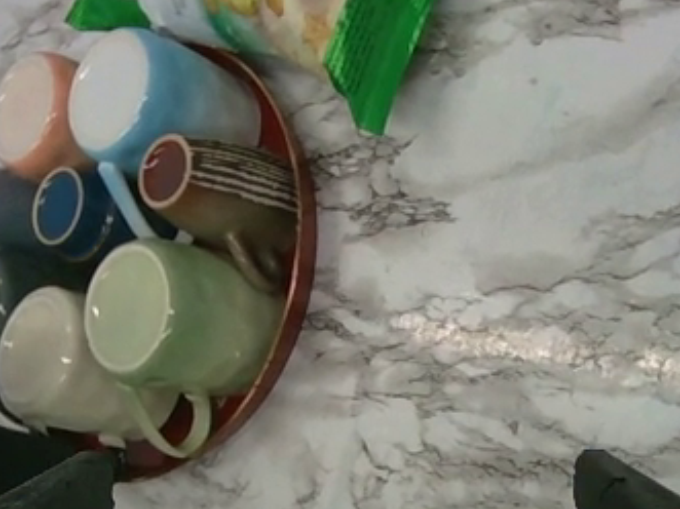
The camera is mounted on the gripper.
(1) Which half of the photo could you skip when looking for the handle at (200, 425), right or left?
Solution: right
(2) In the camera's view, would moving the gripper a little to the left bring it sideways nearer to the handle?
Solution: yes
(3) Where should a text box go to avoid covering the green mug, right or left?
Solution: right
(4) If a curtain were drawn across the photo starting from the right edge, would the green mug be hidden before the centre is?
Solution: no
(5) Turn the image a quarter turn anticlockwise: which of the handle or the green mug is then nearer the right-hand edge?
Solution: the handle
